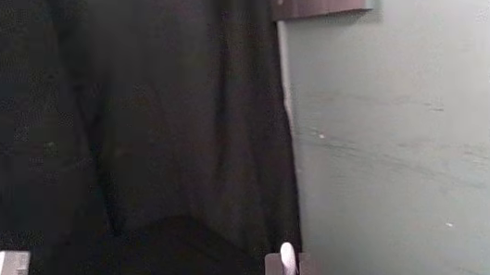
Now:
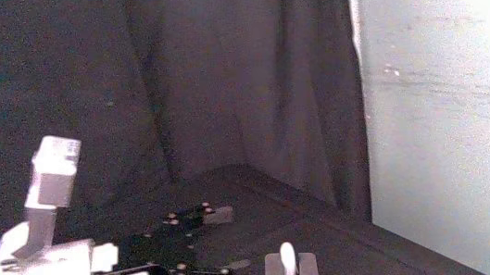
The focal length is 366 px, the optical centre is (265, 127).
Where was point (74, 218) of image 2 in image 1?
out of view
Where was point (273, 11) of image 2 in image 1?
[213, 77]
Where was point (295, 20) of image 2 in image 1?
[233, 86]
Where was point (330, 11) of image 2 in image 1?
[264, 79]
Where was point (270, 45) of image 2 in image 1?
[211, 107]
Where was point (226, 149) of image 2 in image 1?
[168, 201]
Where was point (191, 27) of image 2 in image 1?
[136, 92]
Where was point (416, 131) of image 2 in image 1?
[338, 187]
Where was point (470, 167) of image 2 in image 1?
[380, 221]
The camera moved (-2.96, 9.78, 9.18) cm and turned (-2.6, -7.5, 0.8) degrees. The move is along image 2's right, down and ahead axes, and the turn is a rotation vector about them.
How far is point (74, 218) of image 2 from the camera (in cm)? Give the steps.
In image 1: out of view, so can't triangulate
Estimated depth ≈ 76.0 cm
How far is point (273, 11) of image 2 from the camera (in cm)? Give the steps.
In image 1: (213, 77)
Lens distortion: small
Corrected for the turn = (213, 77) rotated by (2.6, 7.5, -0.8) degrees = (260, 61)
Shift in y = 61 − 11 = 50 px
Pixels from centre = 61 − 127 = -66 px
Depth = (focal length × move down − pixels from centre × move ahead) ÷ shift = (366 × 9.78 − (-66) × 9.18) ÷ 50 = (3579.48 − (-605.88)) ÷ 50 = 4185.36 ÷ 50 = 83.7 cm
